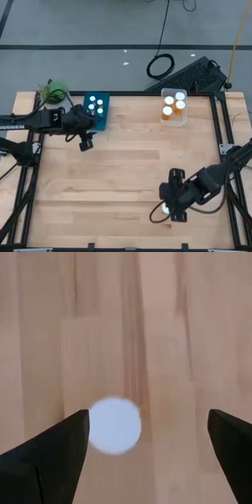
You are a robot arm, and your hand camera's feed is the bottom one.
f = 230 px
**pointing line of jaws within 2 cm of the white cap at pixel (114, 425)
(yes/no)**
no

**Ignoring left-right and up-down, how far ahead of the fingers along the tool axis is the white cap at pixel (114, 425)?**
About 2.2 in.

